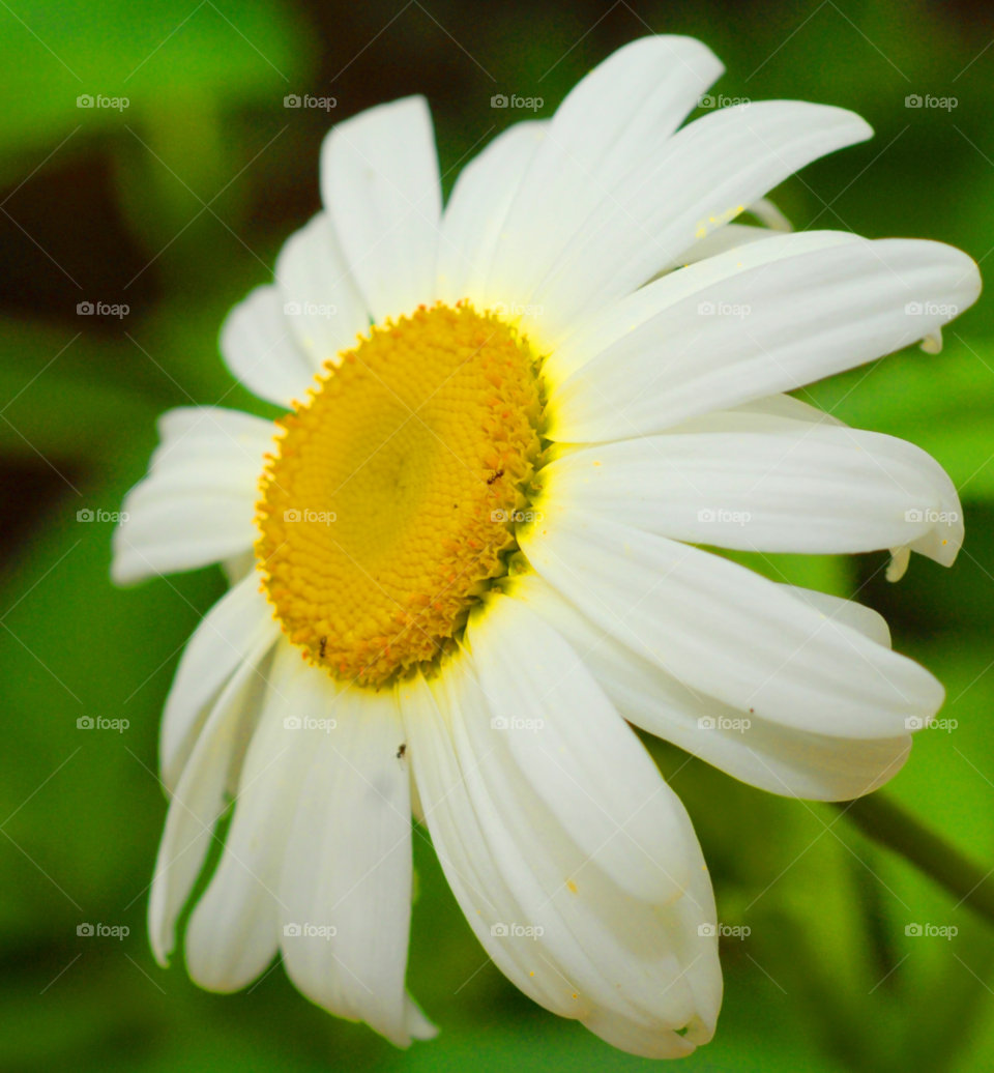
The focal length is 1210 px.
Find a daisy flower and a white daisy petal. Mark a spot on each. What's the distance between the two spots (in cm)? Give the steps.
Daisy flower: pixel (533, 547), depth ≈ 5.4 cm
White daisy petal: pixel (765, 335), depth ≈ 4.9 cm
Gap in the image plane ≈ 1.3 cm
Depth gap = 5.4 − 4.9 = 0.5 cm
Straight-line distance = √(gap in the image plane² + depth gap²) = √(1.3² + 0.5²) = 1.4 cm
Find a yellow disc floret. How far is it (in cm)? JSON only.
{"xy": [398, 489], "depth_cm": 6.2}
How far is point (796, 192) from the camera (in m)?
0.081
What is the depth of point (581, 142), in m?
0.059
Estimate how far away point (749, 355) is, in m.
0.049
